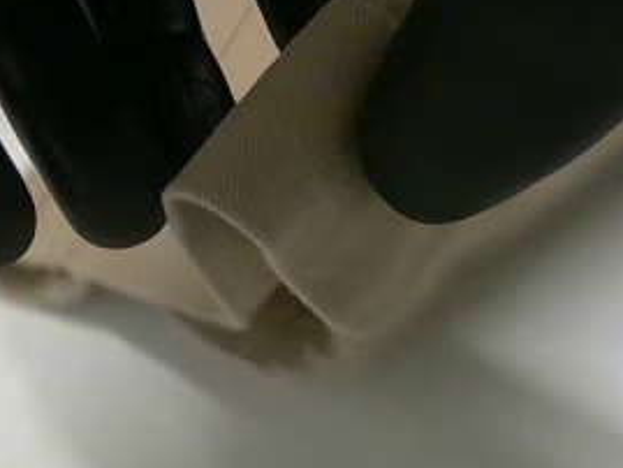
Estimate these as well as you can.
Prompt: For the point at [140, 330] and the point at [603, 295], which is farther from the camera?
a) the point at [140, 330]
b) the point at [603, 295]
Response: a

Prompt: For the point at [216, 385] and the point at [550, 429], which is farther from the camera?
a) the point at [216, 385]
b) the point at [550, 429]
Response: a

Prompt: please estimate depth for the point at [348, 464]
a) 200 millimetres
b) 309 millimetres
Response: a

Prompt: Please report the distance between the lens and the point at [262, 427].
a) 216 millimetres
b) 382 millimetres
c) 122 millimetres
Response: a

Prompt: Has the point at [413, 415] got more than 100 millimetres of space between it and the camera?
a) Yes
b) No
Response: a

